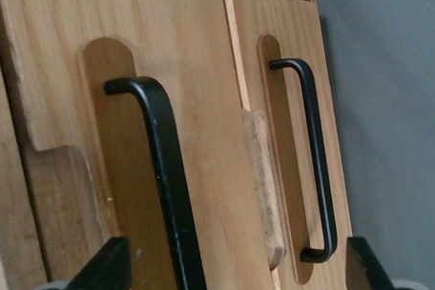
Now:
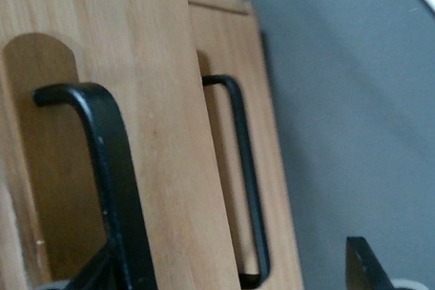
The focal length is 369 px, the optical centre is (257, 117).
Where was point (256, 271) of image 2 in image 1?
[319, 246]
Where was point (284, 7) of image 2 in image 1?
out of view
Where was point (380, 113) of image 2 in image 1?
out of view
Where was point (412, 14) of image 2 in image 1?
out of view
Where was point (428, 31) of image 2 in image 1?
out of view
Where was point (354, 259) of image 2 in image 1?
on the gripper
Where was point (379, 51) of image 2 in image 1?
out of view
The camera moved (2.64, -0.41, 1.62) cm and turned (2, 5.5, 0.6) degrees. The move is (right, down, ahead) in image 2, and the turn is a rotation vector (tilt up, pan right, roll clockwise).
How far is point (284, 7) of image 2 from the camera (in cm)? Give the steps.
Match in image 1: out of view, so can't triangulate
Estimated depth ≈ 39.1 cm
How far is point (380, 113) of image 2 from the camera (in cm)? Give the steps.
Match in image 1: out of view, so can't triangulate
Estimated depth ≈ 36.3 cm
